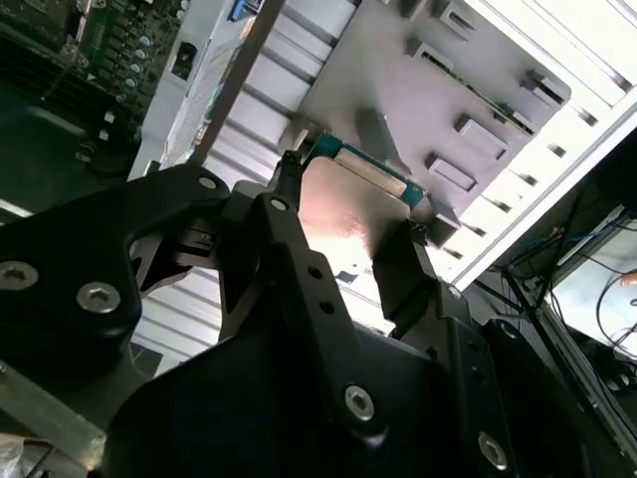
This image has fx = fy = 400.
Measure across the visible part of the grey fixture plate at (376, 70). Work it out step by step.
True span ≈ 21.5 cm
Edges: (332, 51), (512, 158)
Apparent span = √((512 - 332)² + (158 - 51)²) = 209 px
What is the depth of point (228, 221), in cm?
10.4
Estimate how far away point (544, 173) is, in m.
0.43
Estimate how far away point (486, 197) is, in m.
0.45
